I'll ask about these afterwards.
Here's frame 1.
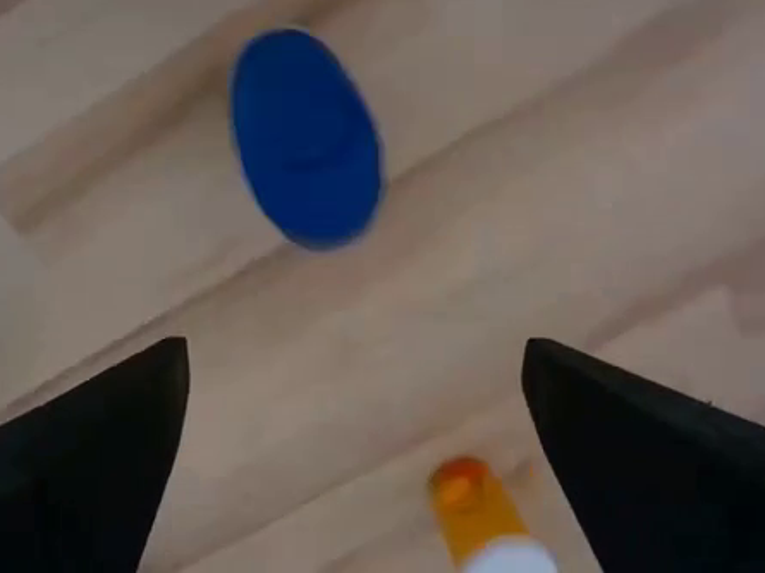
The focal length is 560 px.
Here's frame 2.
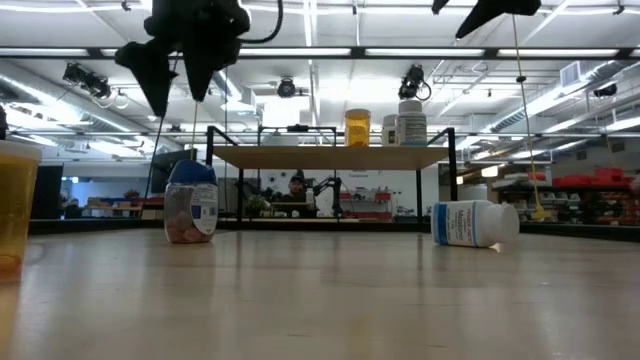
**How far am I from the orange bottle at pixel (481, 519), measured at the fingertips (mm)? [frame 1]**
207 mm

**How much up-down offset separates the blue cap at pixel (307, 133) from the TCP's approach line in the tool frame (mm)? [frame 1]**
38 mm up

